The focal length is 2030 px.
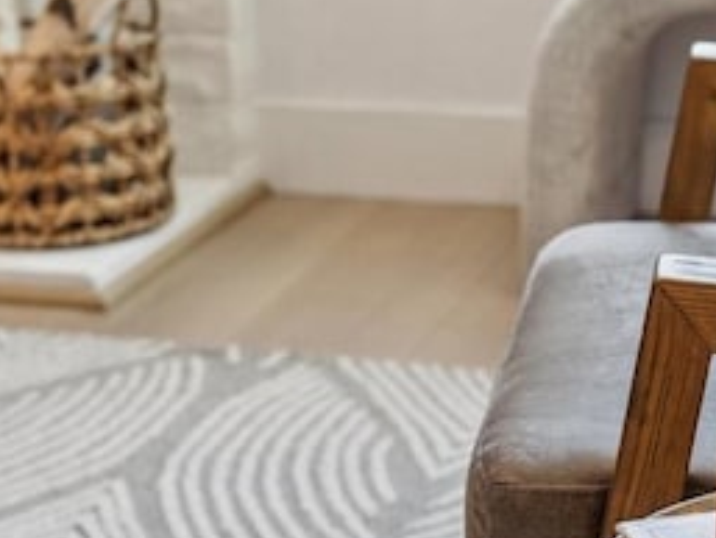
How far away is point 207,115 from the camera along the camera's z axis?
3.38 m

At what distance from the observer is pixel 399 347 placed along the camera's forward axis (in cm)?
274

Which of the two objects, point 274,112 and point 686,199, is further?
point 274,112

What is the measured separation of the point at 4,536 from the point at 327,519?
341 millimetres

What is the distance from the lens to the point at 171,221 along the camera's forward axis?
124 inches

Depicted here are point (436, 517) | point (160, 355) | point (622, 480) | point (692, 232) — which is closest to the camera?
point (622, 480)

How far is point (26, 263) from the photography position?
294 cm

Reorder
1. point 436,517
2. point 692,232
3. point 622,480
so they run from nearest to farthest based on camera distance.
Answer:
1. point 622,480
2. point 692,232
3. point 436,517

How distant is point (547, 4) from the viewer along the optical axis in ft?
10.9

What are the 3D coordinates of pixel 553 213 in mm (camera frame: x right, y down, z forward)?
(256, -73, 2661)

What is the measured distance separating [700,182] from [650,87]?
1.00 meters

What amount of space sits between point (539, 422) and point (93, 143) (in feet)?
5.34

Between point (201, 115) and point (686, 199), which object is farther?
point (201, 115)

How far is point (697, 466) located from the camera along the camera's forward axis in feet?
4.40

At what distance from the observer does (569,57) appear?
2597 mm

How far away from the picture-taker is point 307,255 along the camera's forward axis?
10.4 ft

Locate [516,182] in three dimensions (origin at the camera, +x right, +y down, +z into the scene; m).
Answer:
(0.27, -0.14, 3.40)

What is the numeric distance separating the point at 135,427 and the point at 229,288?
0.57m

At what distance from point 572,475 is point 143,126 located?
1762mm

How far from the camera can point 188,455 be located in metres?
2.36

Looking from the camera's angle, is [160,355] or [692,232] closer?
[692,232]

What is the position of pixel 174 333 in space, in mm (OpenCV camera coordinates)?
(-251, 88, 2802)

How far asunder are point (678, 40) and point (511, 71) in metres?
0.56
